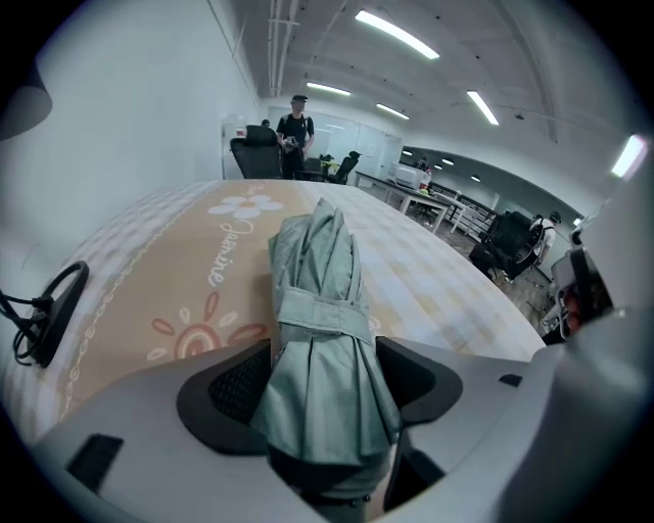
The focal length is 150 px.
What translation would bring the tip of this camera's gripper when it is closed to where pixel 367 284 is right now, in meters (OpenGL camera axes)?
(0.044, 0.025, -0.082)

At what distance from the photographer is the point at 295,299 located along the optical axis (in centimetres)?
10.0

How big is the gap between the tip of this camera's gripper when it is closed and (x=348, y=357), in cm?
2.6

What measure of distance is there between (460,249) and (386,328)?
350.0 cm

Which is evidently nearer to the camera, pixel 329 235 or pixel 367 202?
pixel 329 235

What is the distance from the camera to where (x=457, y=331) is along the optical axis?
0.15m

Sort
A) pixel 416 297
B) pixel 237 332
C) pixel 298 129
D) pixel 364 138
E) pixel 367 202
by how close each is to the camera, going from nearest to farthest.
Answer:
1. pixel 237 332
2. pixel 416 297
3. pixel 367 202
4. pixel 298 129
5. pixel 364 138

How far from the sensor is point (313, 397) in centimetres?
6.8

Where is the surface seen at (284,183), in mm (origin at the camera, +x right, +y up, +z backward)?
(-182, 343, -610)

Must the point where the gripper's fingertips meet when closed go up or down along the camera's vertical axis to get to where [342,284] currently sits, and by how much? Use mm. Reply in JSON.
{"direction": "up", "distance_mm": 37}

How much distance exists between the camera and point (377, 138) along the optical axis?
449.5 centimetres

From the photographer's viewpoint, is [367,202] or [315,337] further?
[367,202]

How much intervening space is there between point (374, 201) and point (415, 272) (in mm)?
440

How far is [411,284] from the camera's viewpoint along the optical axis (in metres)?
0.20

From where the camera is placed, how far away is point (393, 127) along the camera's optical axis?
422.2 cm

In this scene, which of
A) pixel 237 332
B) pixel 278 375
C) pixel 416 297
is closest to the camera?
pixel 278 375

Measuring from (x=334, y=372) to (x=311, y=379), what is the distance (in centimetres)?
1.4

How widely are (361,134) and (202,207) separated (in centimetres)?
611.3

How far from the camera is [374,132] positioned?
4351 mm

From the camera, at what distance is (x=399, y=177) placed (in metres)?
1.70

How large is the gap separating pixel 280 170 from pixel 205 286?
1524mm

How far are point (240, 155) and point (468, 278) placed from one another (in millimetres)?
1468

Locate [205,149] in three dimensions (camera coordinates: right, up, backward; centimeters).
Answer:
(-109.6, 102.8, -99.5)

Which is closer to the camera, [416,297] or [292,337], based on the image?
[292,337]

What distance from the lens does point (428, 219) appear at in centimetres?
365.6

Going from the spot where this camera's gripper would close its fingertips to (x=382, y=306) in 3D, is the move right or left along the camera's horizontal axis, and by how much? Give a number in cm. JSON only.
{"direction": "right", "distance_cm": 5.6}

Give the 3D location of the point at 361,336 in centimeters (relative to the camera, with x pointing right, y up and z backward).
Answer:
(2.3, -4.9, -9.6)
